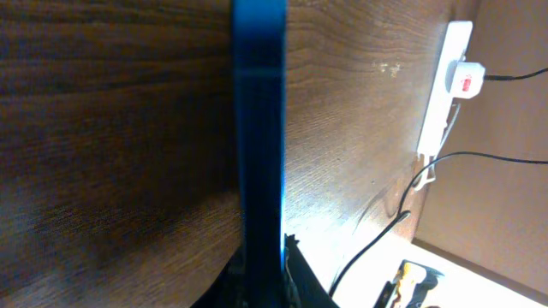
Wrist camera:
Q1. Can you tell if the spot at (397, 50) is more than 0.1m away from the camera?
A1. Yes.

Q2. Estimate the extra distance from the camera to the spot at (362, 293) compared with the spot at (384, 127).
A2. Around 0.139m deeper.

Q3. If I'm looking through this camera, how far away is the spot at (191, 140)?
A3. I'd estimate 0.095m.

Q4. need distance the spot at (494, 279) to the spot at (255, 103)
A4. About 1.069m apart.

Q5. Can you tell how far the spot at (255, 103) is from the camera?
A5. It's about 0.086m away.

Q6. Find the distance between the spot at (131, 145) and the camera.
A6. About 0.079m from the camera.

